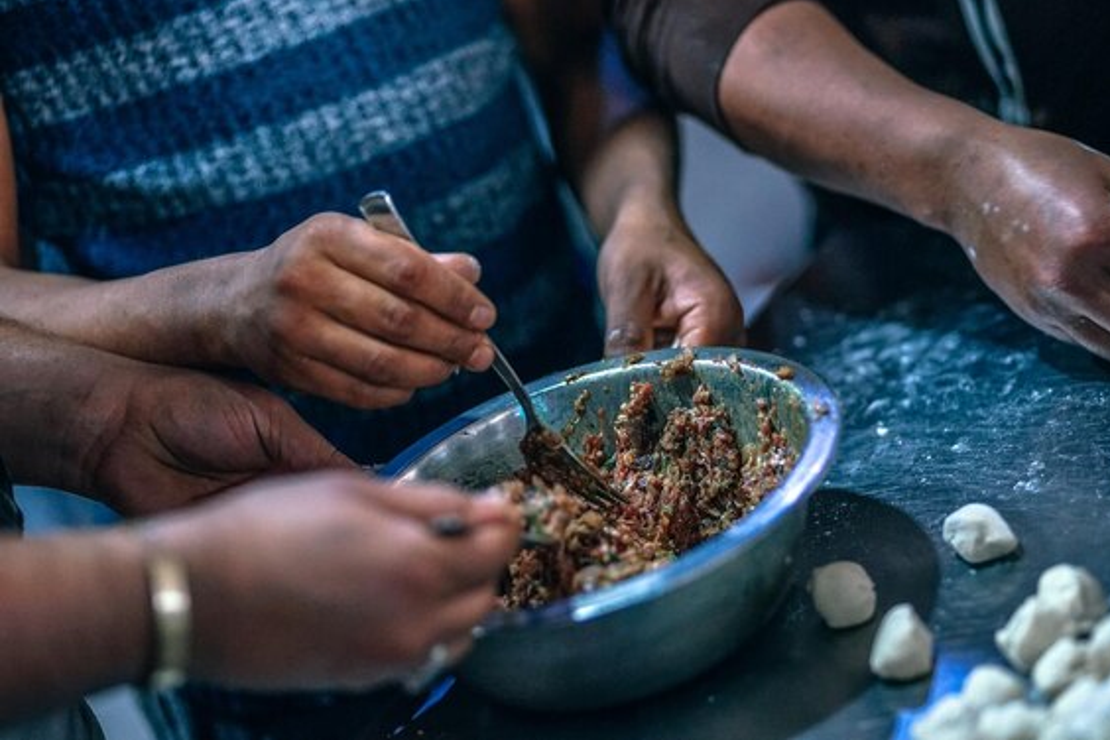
- I'm wondering whether the dough ball at (x=902, y=646) is less wide than 0.06 meters. Return a boolean.
= True
- In the real world, how long is the metal spoon at (x=538, y=431) (meters)? Round it.
= 0.21
- I want to know how far the dough ball at (x=902, y=646) is from the camera. [meters] Round it.
= 0.98
- How far away does the metal spoon at (x=538, y=431) sit from the point where this was shot (meters)? Round it.
= 1.14
- Now find how far the stainless steel bowl rim at (x=703, y=552) is from the metal spoon at (x=538, y=431). [meters] Round it.
= 0.19
- how far is the gold bracelet at (x=170, y=620) from the dough ball at (x=902, y=646) in real life
[meters] Round it.
= 0.34
- How long does the stainless steel bowl rim measure from end to end (meters)? Round it.
= 0.21
